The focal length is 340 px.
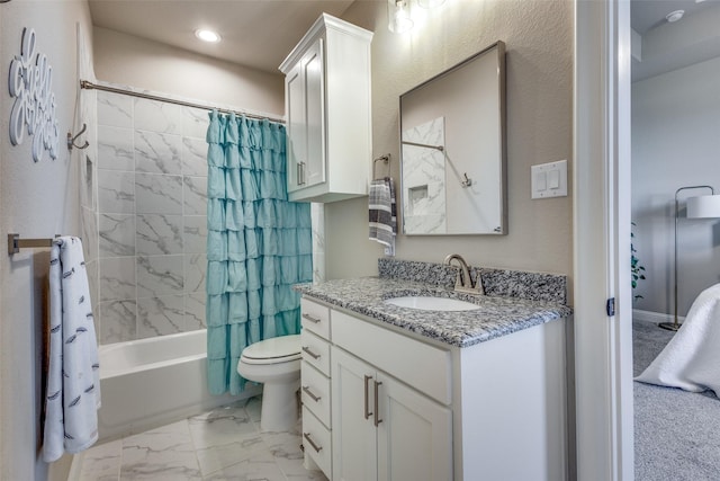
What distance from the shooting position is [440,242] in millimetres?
1559

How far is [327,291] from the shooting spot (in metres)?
1.48

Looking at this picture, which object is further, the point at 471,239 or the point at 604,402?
the point at 471,239

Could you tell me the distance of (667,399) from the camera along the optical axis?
6.42 ft

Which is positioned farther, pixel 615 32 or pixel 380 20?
pixel 380 20

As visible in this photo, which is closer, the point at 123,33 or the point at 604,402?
the point at 604,402

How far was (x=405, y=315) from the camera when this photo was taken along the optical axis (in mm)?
1011

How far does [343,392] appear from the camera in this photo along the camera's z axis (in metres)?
1.27

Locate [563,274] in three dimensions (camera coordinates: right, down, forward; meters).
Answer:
(0.66, 0.11, 1.10)

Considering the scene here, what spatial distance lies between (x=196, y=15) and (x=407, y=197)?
1835 millimetres

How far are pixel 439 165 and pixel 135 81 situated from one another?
7.63 feet

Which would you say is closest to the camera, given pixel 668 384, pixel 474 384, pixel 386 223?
pixel 474 384

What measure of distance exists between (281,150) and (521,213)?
1670 millimetres

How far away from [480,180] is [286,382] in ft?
5.07

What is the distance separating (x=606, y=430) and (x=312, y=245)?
191 centimetres

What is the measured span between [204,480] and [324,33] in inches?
89.7

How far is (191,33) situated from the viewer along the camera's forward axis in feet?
7.77

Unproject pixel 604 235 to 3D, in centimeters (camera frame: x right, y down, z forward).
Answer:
(72, -1, 99)

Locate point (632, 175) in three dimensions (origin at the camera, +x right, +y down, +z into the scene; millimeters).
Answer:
(2907, -695, 3588)

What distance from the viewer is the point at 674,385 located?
2.06 m

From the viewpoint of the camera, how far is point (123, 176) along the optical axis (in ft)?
7.94

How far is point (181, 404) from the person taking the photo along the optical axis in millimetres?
2082

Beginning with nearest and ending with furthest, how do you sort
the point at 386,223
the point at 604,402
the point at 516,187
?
the point at 604,402, the point at 516,187, the point at 386,223
